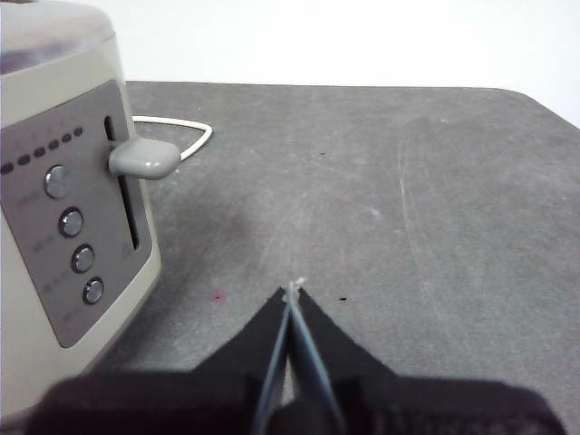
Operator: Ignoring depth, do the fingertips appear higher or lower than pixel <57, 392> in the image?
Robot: higher
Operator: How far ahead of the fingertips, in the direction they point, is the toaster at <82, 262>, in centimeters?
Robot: 5.5
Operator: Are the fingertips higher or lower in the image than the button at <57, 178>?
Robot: lower
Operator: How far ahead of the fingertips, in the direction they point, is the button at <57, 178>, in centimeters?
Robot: 4.9
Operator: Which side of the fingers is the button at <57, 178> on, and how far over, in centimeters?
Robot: 9.9 to the left
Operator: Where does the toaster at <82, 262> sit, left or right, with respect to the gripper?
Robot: left
